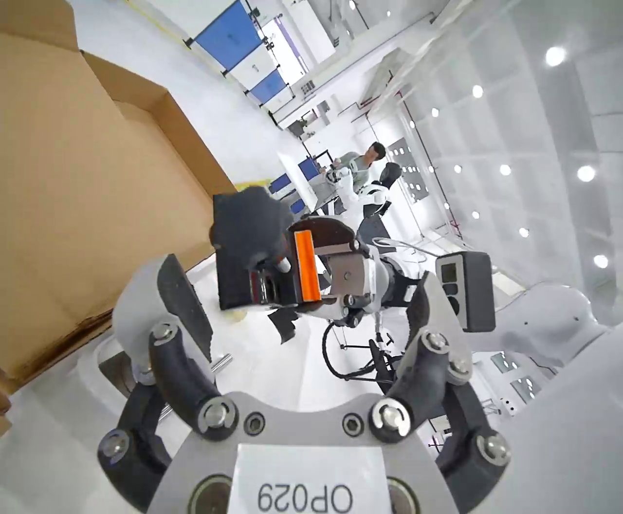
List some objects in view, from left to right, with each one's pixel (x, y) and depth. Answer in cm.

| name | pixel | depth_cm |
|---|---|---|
| blue partition panel | [232, 36] | 381.1 |
| blue partition panel | [273, 83] | 524.5 |
| blue partition panel | [282, 181] | 377.4 |
| blue partition panel | [309, 169] | 332.1 |

